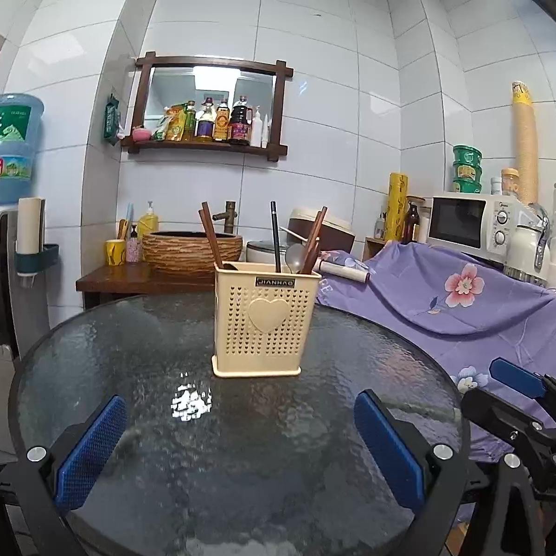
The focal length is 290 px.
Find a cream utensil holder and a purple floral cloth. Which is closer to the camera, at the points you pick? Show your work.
Cream utensil holder: at (263, 306), depth ≈ 37.6 cm
Purple floral cloth: at (451, 304), depth ≈ 75.0 cm
Compare the depths: 37.6 < 75.0
Closer to the camera: cream utensil holder
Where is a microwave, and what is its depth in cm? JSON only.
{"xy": [474, 225], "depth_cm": 75.9}
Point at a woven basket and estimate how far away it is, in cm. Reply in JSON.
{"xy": [173, 252], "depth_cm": 90.8}
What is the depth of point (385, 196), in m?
1.34
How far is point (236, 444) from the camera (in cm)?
27.9
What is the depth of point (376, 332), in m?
0.63
